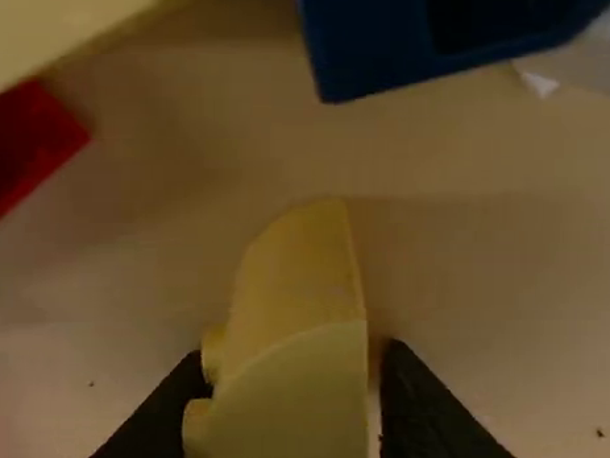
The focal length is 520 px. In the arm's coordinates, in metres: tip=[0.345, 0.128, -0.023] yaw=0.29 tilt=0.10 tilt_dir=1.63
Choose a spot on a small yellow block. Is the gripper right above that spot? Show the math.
Small yellow block: pixel (295, 405)
Going straight down, the gripper lands at: (295, 372)
Gap right in the picture ≈ -0.001 m
Gap up in the picture ≈ 0.017 m, ignoring height (the point only appears below the landing spot because of the viewpoint)
Picture right, in the arm's axes = (cos(yaw), sin(yaw)) = (cos(0.29), sin(0.29)) = (0.958, 0.286)
Picture up, in the arm's axes = (-sin(yaw), cos(yaw)) = (-0.286, 0.958)
Move = gap right × picture right + gap up × picture up = -0.001 × (0.958, 0.286) + 0.017 × (-0.286, 0.958) = (-0.006, 0.016) m
Target = tip + move = (0.345, 0.128) + (-0.006, 0.016) = (0.339, 0.144) m
Distance to move = √((-0.006)² + 0.016²) = 0.017 m
Lined up (within 0.02 m)? 0.017 < 0.02, so yes
